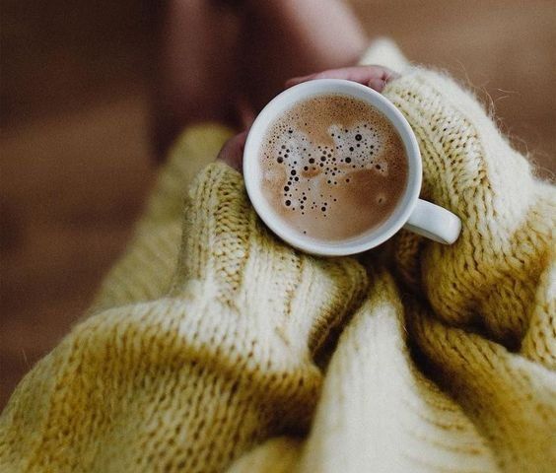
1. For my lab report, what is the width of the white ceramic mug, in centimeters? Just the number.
8.5
